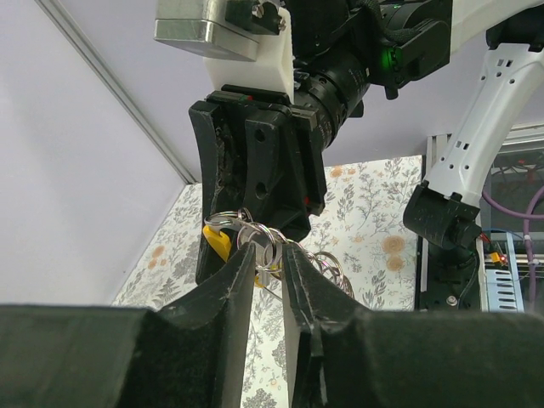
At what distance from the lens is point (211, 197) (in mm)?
214

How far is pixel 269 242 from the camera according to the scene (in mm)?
167

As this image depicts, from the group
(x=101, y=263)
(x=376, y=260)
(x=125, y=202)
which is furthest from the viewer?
(x=125, y=202)

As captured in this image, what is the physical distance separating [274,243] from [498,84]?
1.252ft

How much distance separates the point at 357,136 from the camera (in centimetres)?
79.4

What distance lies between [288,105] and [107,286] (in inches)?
32.80

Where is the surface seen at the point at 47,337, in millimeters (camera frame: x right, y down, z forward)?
(-22, 12, 31)

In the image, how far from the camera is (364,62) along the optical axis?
253 millimetres

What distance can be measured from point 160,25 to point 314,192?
0.13m

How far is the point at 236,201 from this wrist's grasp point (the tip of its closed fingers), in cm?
8.0

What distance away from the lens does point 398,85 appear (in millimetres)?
255

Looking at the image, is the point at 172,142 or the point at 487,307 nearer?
the point at 487,307

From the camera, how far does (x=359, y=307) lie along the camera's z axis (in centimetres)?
7.7

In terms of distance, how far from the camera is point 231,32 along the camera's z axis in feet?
0.50

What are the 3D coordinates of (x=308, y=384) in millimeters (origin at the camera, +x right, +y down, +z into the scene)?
(7, 34, 64)

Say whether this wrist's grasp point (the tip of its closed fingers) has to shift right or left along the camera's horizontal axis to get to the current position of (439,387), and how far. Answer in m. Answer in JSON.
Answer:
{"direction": "right", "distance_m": 0.018}

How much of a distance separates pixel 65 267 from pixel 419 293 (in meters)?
0.75

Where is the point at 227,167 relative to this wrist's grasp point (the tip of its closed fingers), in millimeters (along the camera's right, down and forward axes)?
(-26, -45, 63)

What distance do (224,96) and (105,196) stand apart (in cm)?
77.8

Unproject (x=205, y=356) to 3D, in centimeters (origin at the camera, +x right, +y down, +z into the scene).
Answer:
(-1.1, 2.3, 5.1)

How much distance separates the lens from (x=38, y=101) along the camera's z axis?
0.73 metres

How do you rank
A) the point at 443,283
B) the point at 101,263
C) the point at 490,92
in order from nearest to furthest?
1. the point at 490,92
2. the point at 443,283
3. the point at 101,263

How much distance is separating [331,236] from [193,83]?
1.661 feet

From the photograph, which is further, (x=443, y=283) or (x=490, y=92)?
(x=443, y=283)

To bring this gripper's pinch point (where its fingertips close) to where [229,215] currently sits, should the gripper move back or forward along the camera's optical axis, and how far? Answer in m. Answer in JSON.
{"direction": "forward", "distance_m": 0.045}

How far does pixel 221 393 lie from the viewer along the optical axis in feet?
0.23

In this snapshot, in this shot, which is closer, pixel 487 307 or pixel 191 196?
pixel 487 307
